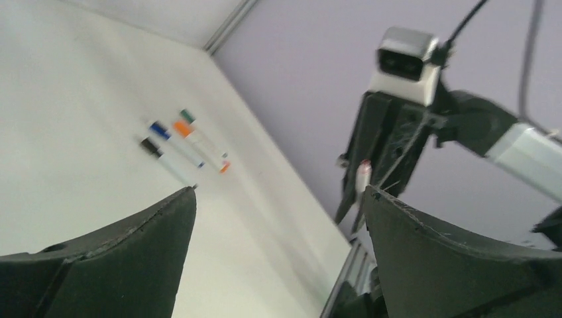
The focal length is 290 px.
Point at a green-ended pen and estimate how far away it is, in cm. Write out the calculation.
Pixel: (186, 115)
Opposite edges: (180, 111), (223, 158)
Size in pixels = sqrt((223 - 180)**2 + (158 - 111)**2) = 64 px
Physical size ~ 12.2 cm
Depth = focal length * physical size / size in pixels = 290 * 12.2 / 64 = 55.3 cm
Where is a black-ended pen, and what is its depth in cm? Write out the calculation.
Pixel: (149, 145)
Opposite edges: (141, 137), (191, 186)
Size in pixels = sqrt((191 - 141)**2 + (186 - 137)**2) = 70 px
Physical size ~ 10.2 cm
Depth = focal length * physical size / size in pixels = 290 * 10.2 / 70 = 42.3 cm
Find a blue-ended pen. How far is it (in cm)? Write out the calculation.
Pixel: (157, 127)
Opposite edges: (149, 120), (203, 164)
Size in pixels = sqrt((203 - 149)**2 + (164 - 120)**2) = 70 px
Physical size ~ 11.3 cm
Depth = focal length * physical size / size in pixels = 290 * 11.3 / 70 = 46.8 cm
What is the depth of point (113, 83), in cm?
45.6
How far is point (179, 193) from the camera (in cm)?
13.1
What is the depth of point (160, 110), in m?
0.502
